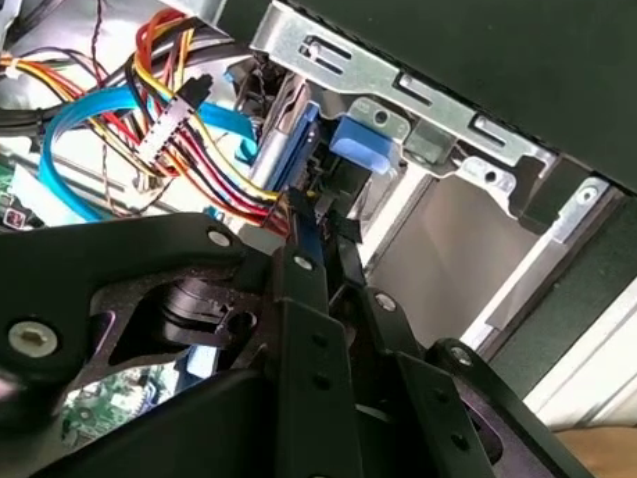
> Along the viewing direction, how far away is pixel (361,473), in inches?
Close to 2.7 in.
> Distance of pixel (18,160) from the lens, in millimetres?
305 mm.
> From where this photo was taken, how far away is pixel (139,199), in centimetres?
31.5 cm, roughly.
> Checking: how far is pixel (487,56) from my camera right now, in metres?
It's roughly 0.132 m from the lens.
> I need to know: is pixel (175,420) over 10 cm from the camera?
no
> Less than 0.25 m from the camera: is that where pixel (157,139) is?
yes
